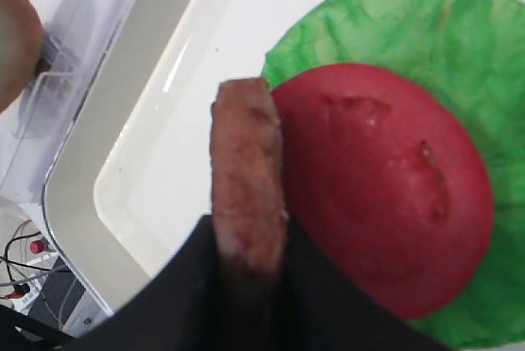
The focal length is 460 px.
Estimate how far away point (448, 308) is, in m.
0.14
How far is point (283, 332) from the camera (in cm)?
9.7
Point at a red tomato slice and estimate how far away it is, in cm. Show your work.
Position in the image: (387, 184)
Endpoints: (288, 80), (473, 272)
Apparent span = √((473 - 288)² + (272 - 80)²) = 267 px
True span ≈ 8.1 cm
Depth = focal length × true span / apparent span = 460 × 8.1 / 267 = 14.0 cm
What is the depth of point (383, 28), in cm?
14.4
